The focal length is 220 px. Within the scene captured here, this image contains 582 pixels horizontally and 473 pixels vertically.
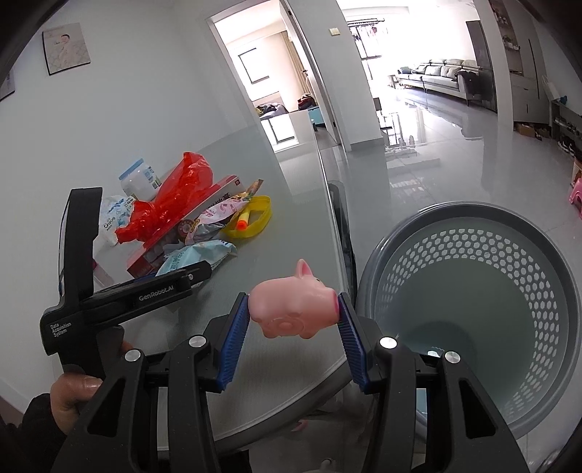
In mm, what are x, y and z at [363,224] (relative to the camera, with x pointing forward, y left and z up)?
(1358, -448, 154)

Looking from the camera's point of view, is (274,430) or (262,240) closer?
(274,430)

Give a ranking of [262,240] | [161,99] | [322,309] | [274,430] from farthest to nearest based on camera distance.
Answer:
[161,99]
[262,240]
[274,430]
[322,309]

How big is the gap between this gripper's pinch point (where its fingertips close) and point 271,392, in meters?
0.070

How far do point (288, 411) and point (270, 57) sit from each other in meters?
6.667

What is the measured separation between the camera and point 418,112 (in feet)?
8.805

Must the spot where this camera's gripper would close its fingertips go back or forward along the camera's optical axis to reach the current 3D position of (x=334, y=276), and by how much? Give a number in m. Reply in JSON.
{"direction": "forward", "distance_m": 0.066}

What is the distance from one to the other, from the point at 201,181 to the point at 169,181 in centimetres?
4.9

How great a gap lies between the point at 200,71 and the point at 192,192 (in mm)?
2218

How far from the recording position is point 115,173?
834 millimetres

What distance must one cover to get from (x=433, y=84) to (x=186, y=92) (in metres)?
4.873

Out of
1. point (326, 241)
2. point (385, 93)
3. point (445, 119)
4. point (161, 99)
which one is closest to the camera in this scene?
point (326, 241)

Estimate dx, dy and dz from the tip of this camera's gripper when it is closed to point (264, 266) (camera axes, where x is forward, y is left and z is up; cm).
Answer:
(10.6, 3.0, 1.7)

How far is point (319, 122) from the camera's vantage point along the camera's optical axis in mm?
3163

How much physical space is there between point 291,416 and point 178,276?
0.127 meters

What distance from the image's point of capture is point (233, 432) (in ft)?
0.393

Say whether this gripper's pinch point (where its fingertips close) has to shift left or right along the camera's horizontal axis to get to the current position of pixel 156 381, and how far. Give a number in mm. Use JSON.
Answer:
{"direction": "left", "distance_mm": 49}

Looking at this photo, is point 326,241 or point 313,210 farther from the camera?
point 313,210

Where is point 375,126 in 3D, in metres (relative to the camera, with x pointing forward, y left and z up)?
(2.011, -0.893, 1.299)

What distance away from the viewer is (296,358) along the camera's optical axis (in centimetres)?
15.3

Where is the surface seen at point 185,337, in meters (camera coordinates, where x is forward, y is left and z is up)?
(0.201, 0.111, -0.092)

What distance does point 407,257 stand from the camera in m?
0.246

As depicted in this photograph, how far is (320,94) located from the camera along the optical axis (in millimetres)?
2120

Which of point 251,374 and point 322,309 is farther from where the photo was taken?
point 251,374

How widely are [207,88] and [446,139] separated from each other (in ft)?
8.491

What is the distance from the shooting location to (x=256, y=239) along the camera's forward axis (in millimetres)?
276

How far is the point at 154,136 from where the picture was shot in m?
1.143
